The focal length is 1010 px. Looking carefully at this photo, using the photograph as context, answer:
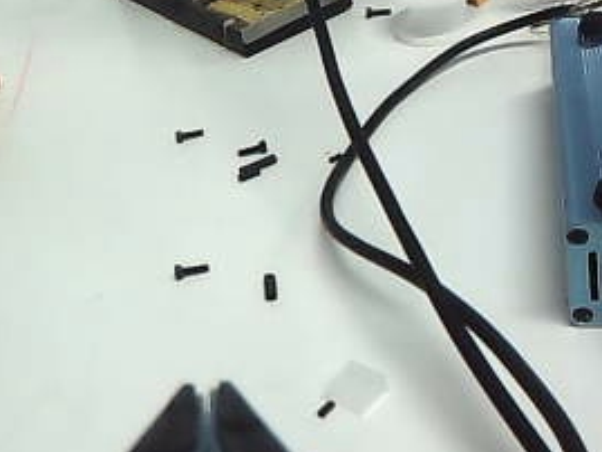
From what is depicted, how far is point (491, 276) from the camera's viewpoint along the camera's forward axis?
0.361m

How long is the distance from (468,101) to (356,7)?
0.427 ft

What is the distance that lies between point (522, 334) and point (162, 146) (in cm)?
20.2

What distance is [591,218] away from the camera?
12.52 inches

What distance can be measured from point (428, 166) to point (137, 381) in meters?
0.153

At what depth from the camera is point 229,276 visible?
0.383 m

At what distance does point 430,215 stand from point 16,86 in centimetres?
27.3

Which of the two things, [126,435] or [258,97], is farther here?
[258,97]

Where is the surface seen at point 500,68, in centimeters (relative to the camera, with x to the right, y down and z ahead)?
(9.1, -7.3, 47.7)

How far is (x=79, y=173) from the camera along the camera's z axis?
46.4cm

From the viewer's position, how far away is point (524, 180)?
404 mm

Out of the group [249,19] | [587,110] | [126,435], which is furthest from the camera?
[249,19]

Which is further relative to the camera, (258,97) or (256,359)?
(258,97)

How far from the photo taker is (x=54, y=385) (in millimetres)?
349

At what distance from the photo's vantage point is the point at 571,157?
0.346 m

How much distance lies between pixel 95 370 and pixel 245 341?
0.053 metres

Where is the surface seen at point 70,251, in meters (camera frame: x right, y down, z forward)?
(-0.095, 0.011, 0.414)

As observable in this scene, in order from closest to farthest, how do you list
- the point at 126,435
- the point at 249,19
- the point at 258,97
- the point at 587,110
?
the point at 126,435 < the point at 587,110 < the point at 258,97 < the point at 249,19

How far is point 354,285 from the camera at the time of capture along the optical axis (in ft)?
1.207

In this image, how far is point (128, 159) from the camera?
467 millimetres

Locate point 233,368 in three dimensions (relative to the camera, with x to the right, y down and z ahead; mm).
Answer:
(-23, 47, 343)

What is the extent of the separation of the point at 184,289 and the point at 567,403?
0.141 meters

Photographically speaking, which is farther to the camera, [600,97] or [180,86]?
[180,86]
